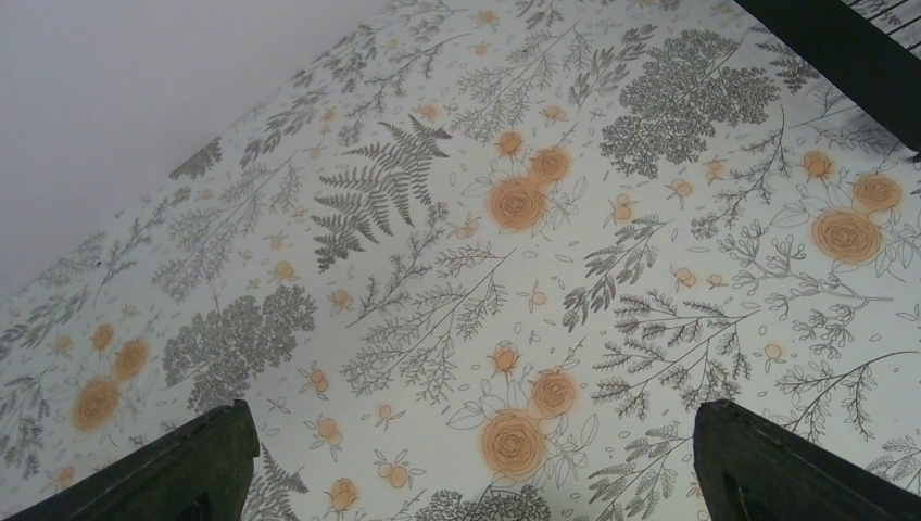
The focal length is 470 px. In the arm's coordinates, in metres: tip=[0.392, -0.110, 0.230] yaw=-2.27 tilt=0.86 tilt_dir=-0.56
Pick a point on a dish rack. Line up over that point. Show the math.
Dish rack: pixel (852, 49)
Spot straight below the gripper: (532, 453)
Error right in the image ≈ 0.225 m
Error up in the image ≈ 0.237 m
Image right, in the arm's axes = (cos(yaw), sin(yaw)) = (cos(-2.27), sin(-2.27)) = (-0.644, -0.765)
Image up, in the arm's axes = (-sin(yaw), cos(yaw)) = (0.765, -0.644)
Move = error right × image right + error up × image up = 0.225 × (-0.644, -0.765) + 0.237 × (0.765, -0.644) = (0.036, -0.325) m
Target = tip + move = (0.392, -0.110) + (0.036, -0.325) = (0.428, -0.435) m
Distance to move = √(0.036² + (-0.325)²) = 0.327 m
Lined up before the move (within 0.02 m)? 0.327 ≥ 0.02, so no
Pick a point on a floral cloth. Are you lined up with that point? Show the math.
Floral cloth: pixel (547, 228)
Spot straight below the gripper: (532, 453)
Error right in the image ≈ 0.022 m
Error up in the image ≈ 0.154 m
Image right, in the arm's axes = (cos(yaw), sin(yaw)) = (cos(-2.27), sin(-2.27)) = (-0.644, -0.765)
Image up, in the arm's axes = (-sin(yaw), cos(yaw)) = (0.765, -0.644)
Move = error right × image right + error up × image up = 0.022 × (-0.644, -0.765) + 0.154 × (0.765, -0.644) = (0.104, -0.116) m
Target = tip + move = (0.392, -0.110) + (0.104, -0.116) = (0.496, -0.226) m
Distance to move = √(0.104² + (-0.116)²) = 0.156 m
Lined up (within 0.02 m)? 0.156 ≥ 0.02, so no
